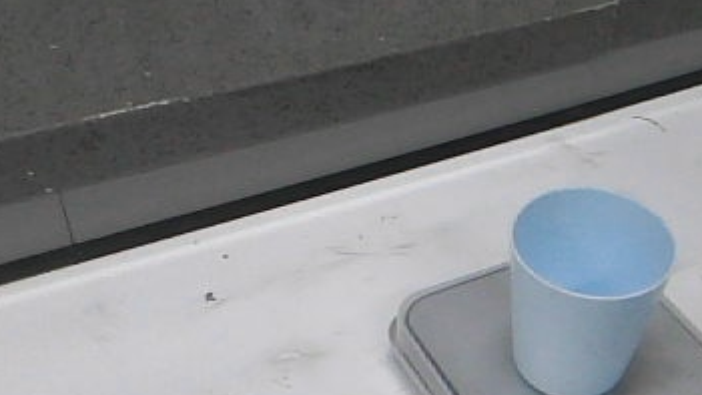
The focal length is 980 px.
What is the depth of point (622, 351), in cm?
45.3
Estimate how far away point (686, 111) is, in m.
0.728
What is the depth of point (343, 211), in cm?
62.9
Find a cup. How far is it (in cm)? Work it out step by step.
Pixel: (592, 255)
Edges: (510, 294), (658, 294)
Size in pixels = 658 - 510 = 148 px
Actual size ≈ 6.6 cm
Distance from the camera = focal length * actual size / size in pixels = 980 * 6.6 / 148 = 43.7 cm
